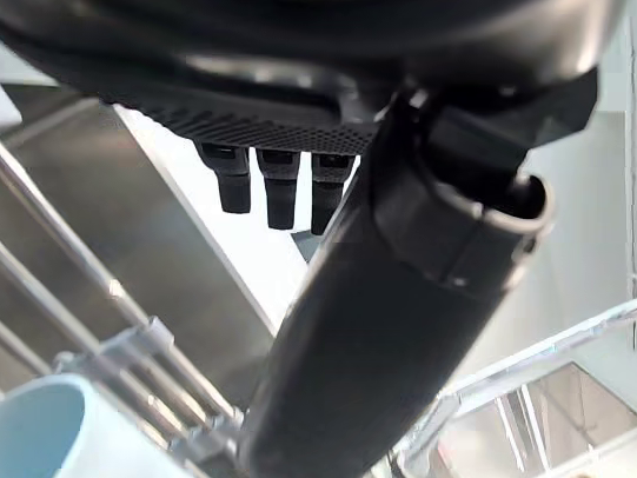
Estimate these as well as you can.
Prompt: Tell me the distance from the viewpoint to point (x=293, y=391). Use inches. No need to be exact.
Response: 3 inches

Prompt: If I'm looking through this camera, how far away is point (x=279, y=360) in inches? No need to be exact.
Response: 3 inches

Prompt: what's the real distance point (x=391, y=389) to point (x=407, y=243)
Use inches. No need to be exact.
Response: 1 inch

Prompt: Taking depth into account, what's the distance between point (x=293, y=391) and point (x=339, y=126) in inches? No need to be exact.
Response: 2 inches

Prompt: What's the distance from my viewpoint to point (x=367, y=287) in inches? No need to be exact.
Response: 2 inches

